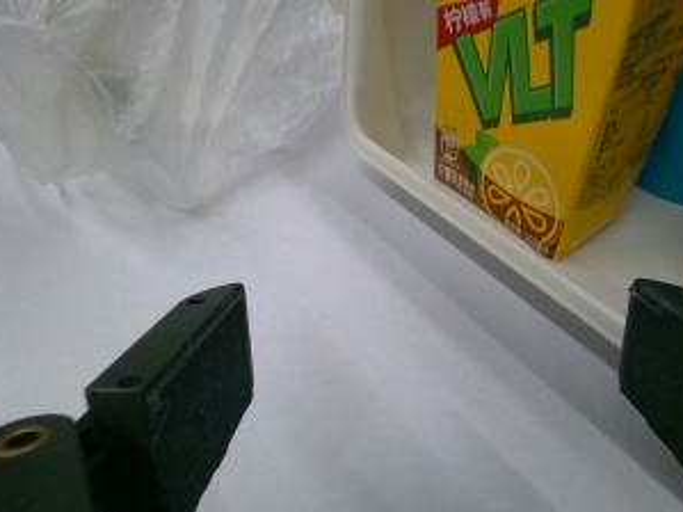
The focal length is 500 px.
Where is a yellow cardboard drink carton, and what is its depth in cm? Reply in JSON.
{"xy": [558, 69], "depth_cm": 13.1}
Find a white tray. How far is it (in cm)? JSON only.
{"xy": [656, 245], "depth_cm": 17.6}
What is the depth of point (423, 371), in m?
0.152
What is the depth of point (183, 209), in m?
0.203
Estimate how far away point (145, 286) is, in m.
0.178
